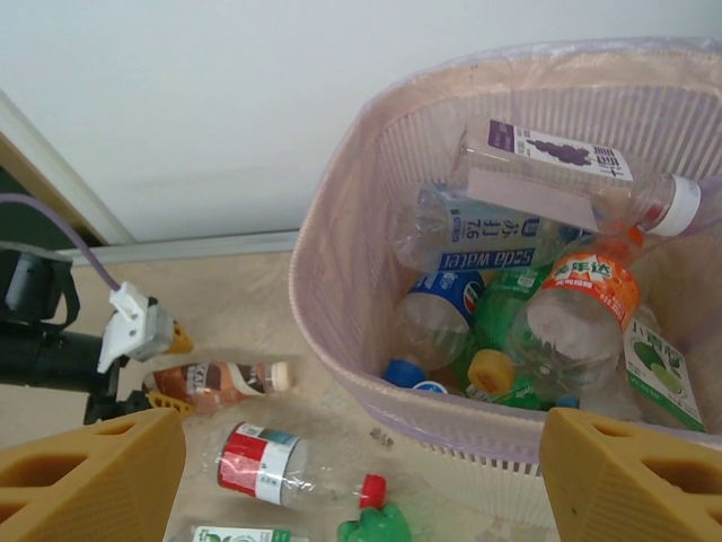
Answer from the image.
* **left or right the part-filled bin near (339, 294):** Left.
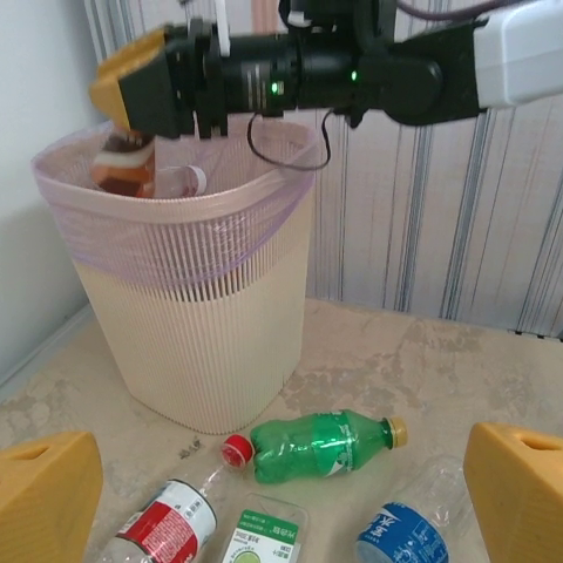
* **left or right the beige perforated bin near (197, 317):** Left.
